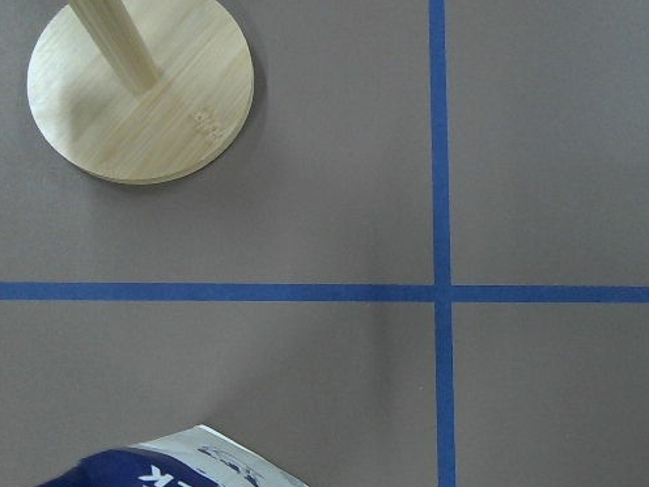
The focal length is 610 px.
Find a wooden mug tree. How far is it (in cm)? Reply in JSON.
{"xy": [141, 70], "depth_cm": 33.7}
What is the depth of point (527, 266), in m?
0.36
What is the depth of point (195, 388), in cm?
33.8
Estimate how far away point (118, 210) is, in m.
0.35
